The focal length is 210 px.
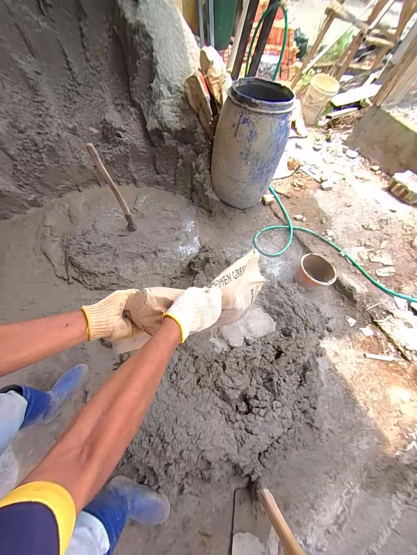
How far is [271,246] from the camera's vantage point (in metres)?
1.64

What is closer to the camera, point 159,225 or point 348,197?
point 159,225

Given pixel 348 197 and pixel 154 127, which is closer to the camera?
pixel 154 127

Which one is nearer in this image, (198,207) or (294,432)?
(294,432)

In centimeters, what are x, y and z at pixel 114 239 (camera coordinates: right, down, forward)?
(-71.8, -29.2, 157.5)

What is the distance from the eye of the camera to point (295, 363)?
107.5 cm

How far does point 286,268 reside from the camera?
1552mm

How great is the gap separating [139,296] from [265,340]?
37.22 inches

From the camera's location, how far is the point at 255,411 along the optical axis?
93.8 centimetres

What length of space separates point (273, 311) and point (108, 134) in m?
2.03

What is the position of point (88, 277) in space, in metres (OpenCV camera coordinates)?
(-0.781, 0.001, 1.344)

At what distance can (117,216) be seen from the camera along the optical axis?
167.4 centimetres

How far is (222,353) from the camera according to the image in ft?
3.74

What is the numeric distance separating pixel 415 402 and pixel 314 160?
2241 mm

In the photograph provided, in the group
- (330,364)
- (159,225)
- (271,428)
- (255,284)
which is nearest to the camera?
(255,284)

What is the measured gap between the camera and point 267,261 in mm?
1542

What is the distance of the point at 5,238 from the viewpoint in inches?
60.34

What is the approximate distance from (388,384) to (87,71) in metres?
3.49

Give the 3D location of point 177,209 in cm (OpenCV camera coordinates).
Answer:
(-26.7, -58.7, 177.5)

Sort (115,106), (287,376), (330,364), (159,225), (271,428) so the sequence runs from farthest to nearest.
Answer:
(115,106)
(159,225)
(330,364)
(287,376)
(271,428)

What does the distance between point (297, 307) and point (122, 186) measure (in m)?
1.85

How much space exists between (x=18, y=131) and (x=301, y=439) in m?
2.96

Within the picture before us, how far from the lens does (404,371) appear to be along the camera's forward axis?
1288mm
